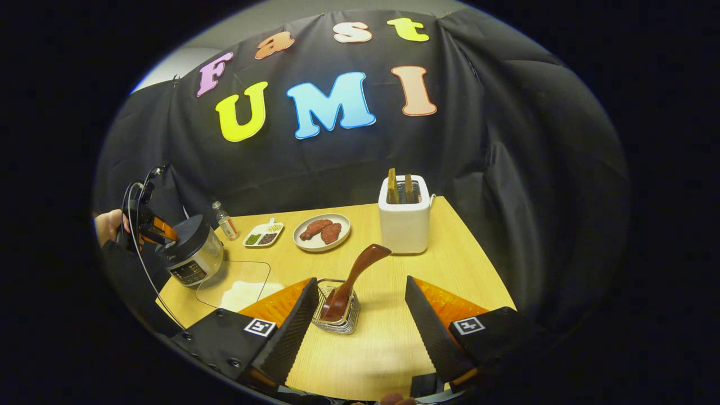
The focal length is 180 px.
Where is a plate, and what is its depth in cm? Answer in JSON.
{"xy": [313, 245], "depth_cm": 56.1}
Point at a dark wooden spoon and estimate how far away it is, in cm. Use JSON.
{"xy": [376, 252], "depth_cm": 26.9}
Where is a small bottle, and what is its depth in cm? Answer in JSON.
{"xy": [223, 218], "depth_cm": 59.5}
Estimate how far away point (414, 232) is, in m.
0.42
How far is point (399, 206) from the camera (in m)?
0.40
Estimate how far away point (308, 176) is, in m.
0.80
